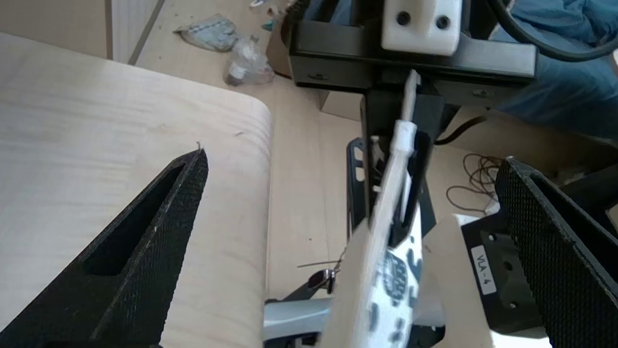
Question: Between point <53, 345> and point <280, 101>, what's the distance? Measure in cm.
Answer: 162.3

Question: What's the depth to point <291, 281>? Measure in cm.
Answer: 115.0

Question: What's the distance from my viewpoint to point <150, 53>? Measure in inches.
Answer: 61.7

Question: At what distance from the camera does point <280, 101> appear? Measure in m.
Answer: 1.649

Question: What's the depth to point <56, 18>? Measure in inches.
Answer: 15.3

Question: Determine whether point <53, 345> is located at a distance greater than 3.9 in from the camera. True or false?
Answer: false

